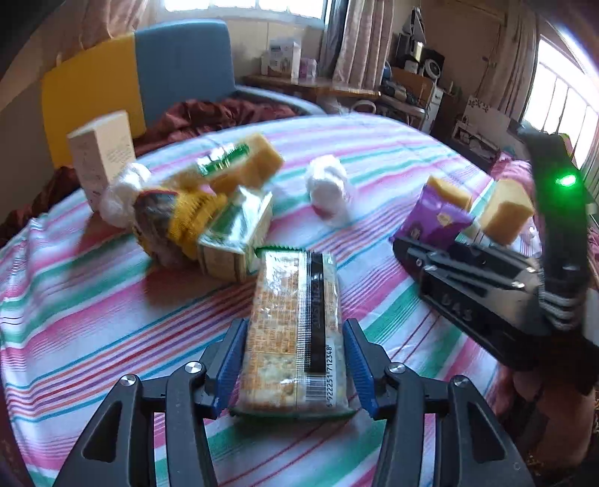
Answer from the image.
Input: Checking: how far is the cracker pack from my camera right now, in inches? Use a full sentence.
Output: From the lens, the cracker pack is about 4.5 inches away.
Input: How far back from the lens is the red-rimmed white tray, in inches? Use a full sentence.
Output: This image doesn't seem to have a red-rimmed white tray in it.
